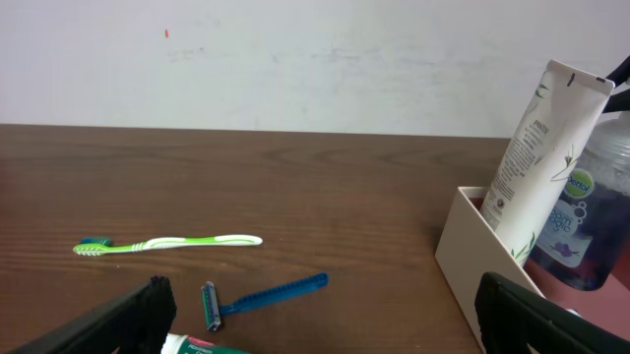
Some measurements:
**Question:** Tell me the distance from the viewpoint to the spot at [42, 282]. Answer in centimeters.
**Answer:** Roughly 29.1 centimeters

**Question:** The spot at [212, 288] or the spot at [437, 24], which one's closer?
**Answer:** The spot at [212, 288]

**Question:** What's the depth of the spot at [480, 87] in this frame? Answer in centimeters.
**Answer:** Roughly 59.8 centimeters

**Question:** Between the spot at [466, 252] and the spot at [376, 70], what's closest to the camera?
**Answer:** The spot at [466, 252]

